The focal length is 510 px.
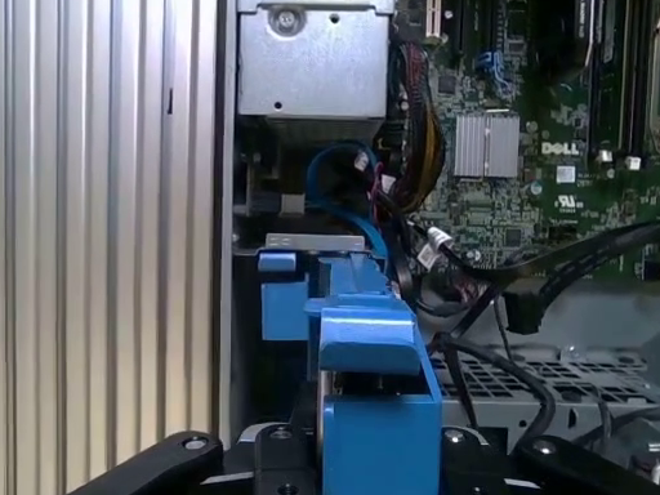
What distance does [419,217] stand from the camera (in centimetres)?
36.0

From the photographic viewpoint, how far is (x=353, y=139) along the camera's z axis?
26.9 cm

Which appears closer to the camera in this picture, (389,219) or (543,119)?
(389,219)

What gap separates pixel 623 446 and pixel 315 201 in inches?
8.05

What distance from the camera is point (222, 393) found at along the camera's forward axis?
21.6cm

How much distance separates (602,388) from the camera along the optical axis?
32.2cm

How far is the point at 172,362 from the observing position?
38.3 cm

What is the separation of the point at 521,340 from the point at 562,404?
0.305ft

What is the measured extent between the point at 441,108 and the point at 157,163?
210mm

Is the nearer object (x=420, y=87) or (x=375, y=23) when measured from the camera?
(x=375, y=23)

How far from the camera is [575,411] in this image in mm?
292

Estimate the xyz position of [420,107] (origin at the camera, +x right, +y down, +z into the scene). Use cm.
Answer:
(5.0, -7.7, 28.1)

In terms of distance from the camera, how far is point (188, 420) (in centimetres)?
38.6

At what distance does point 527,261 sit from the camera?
14.27 inches

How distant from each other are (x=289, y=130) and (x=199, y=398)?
0.770ft

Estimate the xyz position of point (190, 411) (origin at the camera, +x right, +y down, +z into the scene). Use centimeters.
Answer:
(-10.7, 12.6, 38.7)

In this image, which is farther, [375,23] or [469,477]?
[375,23]

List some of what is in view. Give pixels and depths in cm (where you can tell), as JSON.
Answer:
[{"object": "blue carrier handle", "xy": [373, 424], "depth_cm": 9.9}, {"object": "cage", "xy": [544, 377]}]
